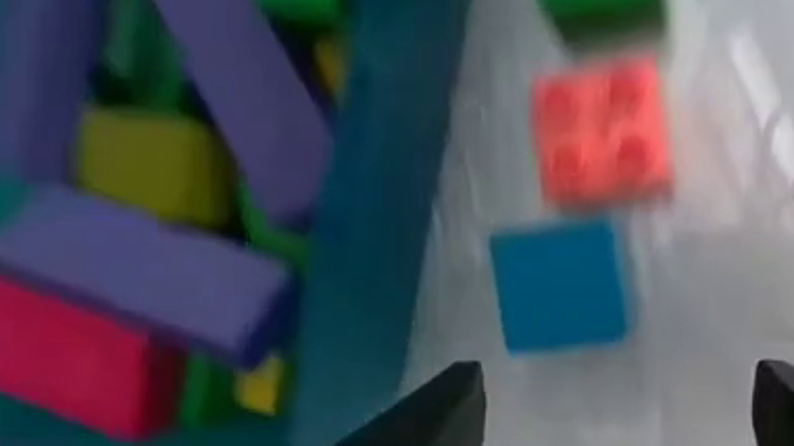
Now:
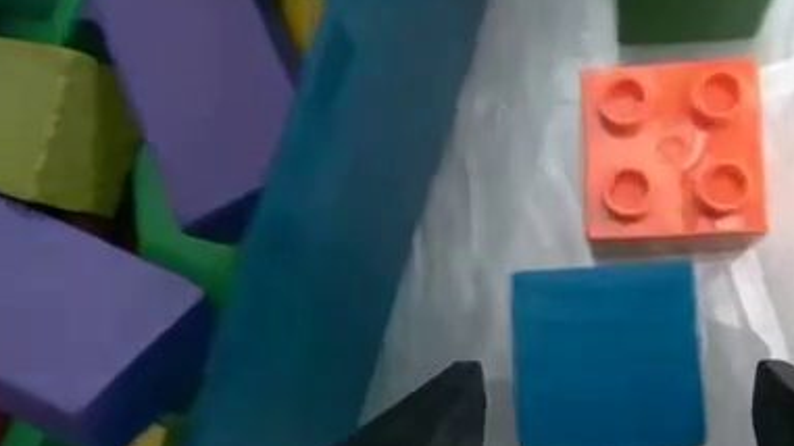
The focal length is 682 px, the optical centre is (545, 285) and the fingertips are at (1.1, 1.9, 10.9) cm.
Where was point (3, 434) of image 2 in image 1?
[186, 364]
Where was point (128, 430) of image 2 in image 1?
[257, 355]
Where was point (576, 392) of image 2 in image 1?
[540, 310]
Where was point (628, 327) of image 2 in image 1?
[568, 263]
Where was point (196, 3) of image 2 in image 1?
[260, 76]
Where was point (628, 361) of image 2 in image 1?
[570, 285]
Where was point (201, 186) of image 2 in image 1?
[282, 198]
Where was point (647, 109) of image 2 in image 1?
[575, 106]
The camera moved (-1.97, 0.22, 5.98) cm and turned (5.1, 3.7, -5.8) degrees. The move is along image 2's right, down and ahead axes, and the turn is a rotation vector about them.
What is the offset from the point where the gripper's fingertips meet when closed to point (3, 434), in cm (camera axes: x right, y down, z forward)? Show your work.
Same point in image 1: (186, 364)
Lens distortion: small
Corrected for the turn = (186, 364) rotated by (-5.1, -3.7, 5.8) degrees = (113, 389)
Shift in x = 113 − 3 = 110 px
Pixels from centre = 113 − 545 = -432 px
Depth = (focal length × move right − pixels from centre × move ahead) ÷ shift = (682 × (-1.97) − (-432) × 5.98) ÷ 110 = (-1343.54 − (-2583.36)) ÷ 110 = 1239.82 ÷ 110 = 11.3 cm
Right of the camera = (x − centre x) × depth ÷ focal length = (3 − 545) × 11.3 ÷ 682 = -9.0 cm
Down from the camera = (y − centre y) × depth ÷ focal length = (434 − 285) × 11.3 ÷ 682 = 2.5 cm
Offset = (right, down, depth) − fingertips = (-9.0, 2.5, 11.3) − (1.1, 1.9, 10.9) = (-10.1, 0.6, 0.4) cm
Between the fingers? no
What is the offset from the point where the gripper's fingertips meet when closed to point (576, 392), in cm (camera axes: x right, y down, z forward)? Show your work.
Same point in image 1: (540, 310)
Lens distortion: small
Corrected for the turn = (540, 310) rotated by (-5.1, -3.7, 5.8) degrees = (490, 368)
Shift in x = 490 − 576 = -86 px
Pixels from centre = 490 − 545 = -55 px
Depth = (focal length × move right − pixels from centre × move ahead) ÷ shift = (682 × (-1.97) − (-55) × 5.98) ÷ (-86) = (-1343.54 − (-328.9)) ÷ (-86) = -1014.64 ÷ (-86) = 11.8 cm
Right of the camera = (x − centre x) × depth ÷ focal length = (576 − 545) × 11.8 ÷ 682 = 0.5 cm
Down from the camera = (y − centre y) × depth ÷ focal length = (392 − 285) × 11.8 ÷ 682 = 1.9 cm
Offset = (right, down, depth) − fingertips = (0.5, 1.9, 11.8) − (1.1, 1.9, 10.9) = (-0.6, 0.0, 0.9) cm
Between the fingers? maybe
